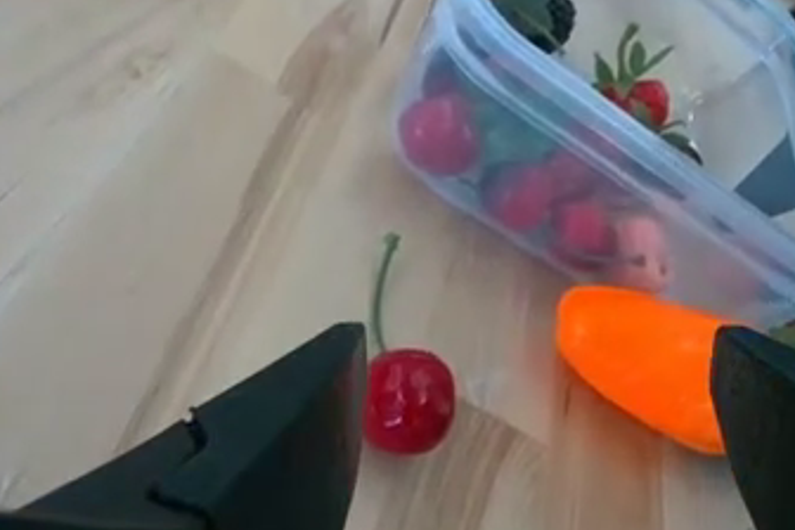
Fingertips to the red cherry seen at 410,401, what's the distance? Approx. 54 mm.
